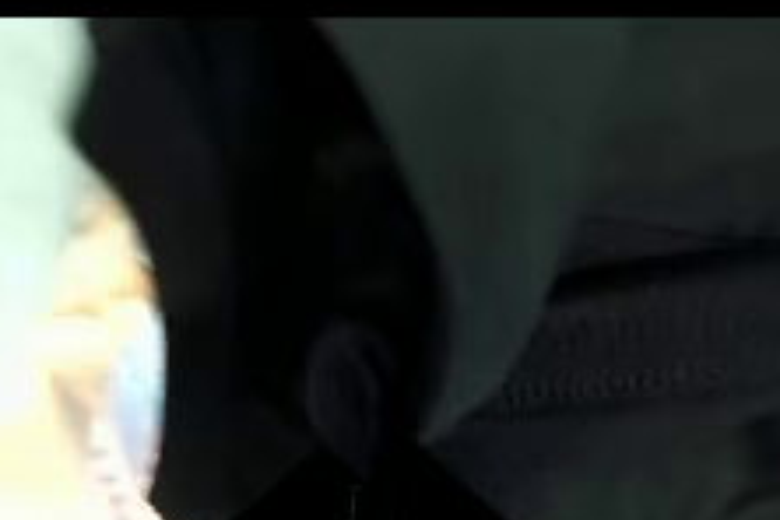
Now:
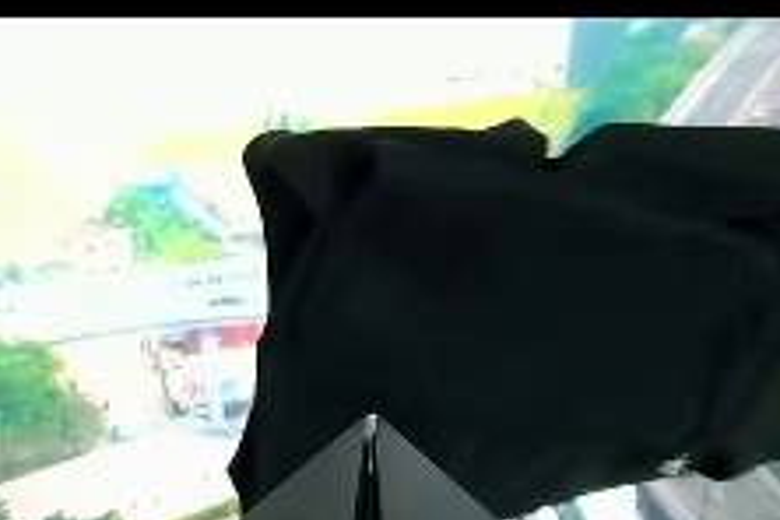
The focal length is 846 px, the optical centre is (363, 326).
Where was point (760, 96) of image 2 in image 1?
out of view
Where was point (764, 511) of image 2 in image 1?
out of view
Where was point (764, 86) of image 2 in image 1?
out of view
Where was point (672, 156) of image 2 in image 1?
out of view
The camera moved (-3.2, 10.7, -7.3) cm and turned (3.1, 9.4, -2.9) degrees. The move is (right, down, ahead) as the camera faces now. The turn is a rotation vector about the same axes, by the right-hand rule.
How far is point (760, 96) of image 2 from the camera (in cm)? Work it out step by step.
In image 1: out of view, so can't triangulate
Estimated depth ≈ 34.4 cm
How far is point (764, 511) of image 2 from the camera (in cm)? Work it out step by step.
In image 1: out of view, so can't triangulate
Estimated depth ≈ 46.8 cm
